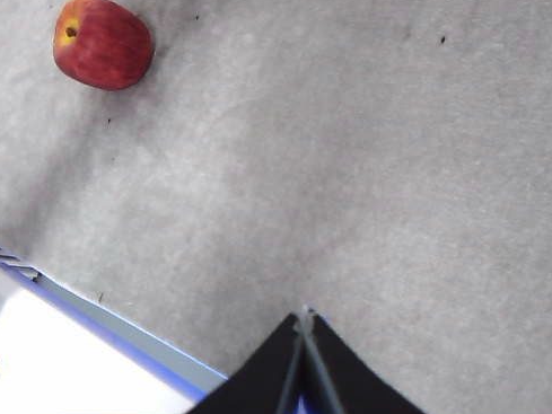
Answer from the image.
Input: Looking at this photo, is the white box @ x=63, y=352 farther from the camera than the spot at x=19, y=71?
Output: nope
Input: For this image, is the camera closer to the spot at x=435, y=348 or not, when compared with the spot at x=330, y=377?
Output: nope
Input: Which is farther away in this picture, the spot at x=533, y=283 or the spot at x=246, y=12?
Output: the spot at x=246, y=12
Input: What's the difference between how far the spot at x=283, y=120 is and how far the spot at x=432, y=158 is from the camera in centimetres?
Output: 6.4 cm
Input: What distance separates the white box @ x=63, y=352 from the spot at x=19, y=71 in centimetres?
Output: 30.7 cm
